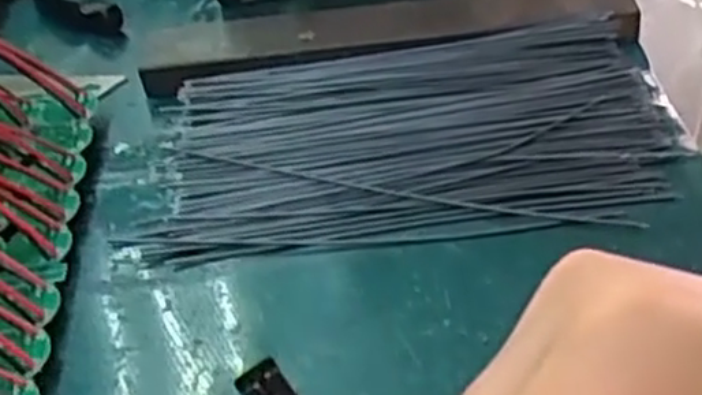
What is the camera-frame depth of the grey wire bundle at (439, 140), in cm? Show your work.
Edge pixels: (166, 165), (677, 122)
Physical span across the line of sight ≈ 19.4 cm
Span in pixels = √((677 − 166)² + (165 − 122)²) = 513 px
Focal length ≈ 920 px
Depth = focal length × physical span / span in pixels = 920 × 19.4 / 513 = 34.8 cm
